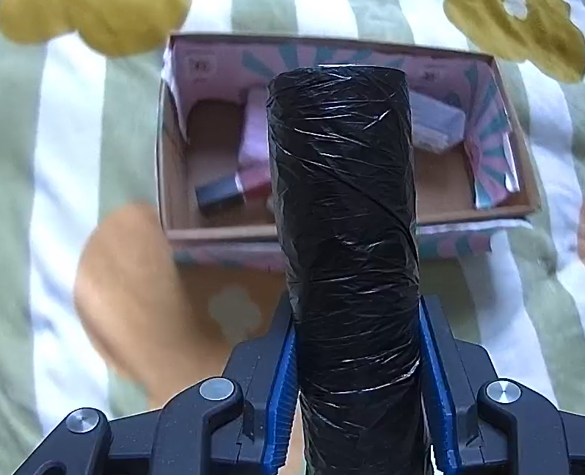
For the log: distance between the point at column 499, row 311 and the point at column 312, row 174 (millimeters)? 403 millimeters.
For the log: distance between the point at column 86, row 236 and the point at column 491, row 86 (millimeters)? 412 millimeters.
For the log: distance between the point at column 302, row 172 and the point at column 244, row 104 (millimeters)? 360 millimeters.
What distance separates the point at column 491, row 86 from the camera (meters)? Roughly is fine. 0.40 meters.
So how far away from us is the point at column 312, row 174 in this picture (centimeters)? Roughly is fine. 10 centimeters.
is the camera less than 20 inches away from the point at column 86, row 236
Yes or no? Yes.
